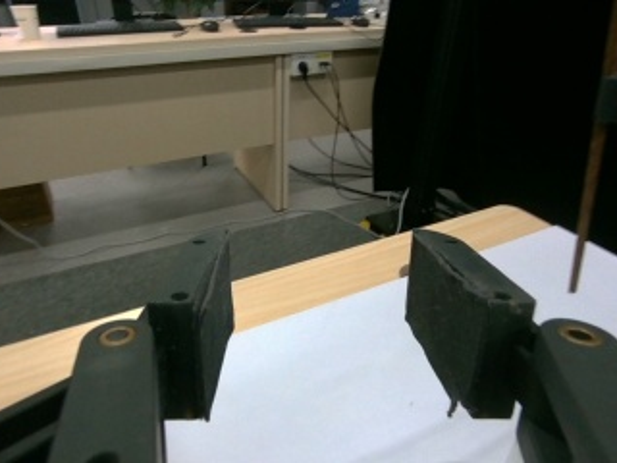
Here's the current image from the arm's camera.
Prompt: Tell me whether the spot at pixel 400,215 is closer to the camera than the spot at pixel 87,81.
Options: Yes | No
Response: No

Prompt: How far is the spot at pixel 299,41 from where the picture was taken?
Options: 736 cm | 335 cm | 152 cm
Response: 152 cm

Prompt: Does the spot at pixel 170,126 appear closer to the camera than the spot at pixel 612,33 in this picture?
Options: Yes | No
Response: No

